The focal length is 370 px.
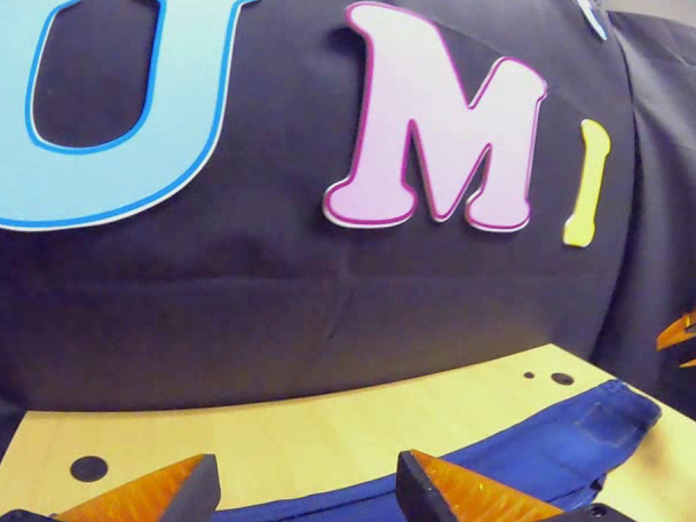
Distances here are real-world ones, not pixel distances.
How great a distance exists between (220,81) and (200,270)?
21.8 centimetres

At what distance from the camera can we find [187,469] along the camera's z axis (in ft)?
0.358

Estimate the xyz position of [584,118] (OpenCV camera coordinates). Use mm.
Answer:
(426, -295, 506)

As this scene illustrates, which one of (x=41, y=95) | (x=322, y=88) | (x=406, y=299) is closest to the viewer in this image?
(x=41, y=95)

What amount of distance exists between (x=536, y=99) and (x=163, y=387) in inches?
28.17

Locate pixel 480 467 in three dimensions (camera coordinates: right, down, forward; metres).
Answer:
(0.194, 0.313, 0.406)

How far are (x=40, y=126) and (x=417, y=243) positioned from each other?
1.452 feet

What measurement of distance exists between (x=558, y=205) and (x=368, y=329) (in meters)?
0.404

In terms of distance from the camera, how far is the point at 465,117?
40.9cm

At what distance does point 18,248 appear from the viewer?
9.95 inches

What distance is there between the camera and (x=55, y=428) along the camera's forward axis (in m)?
0.361

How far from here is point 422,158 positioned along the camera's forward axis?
0.409 meters

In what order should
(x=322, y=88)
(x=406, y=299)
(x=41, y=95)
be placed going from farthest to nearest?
(x=406, y=299), (x=322, y=88), (x=41, y=95)

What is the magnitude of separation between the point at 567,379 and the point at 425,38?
763 millimetres

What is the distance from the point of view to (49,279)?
0.285m

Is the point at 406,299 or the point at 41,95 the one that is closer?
the point at 41,95

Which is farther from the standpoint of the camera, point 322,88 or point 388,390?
point 388,390

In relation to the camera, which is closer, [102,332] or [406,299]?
[102,332]

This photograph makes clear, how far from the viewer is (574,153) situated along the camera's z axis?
0.524m

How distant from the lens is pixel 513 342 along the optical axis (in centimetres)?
70.1

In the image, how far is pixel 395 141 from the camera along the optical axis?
38.5 centimetres

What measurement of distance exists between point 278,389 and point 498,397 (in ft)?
1.328

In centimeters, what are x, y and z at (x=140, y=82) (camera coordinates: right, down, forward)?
(-17.3, -18.5, 24.9)
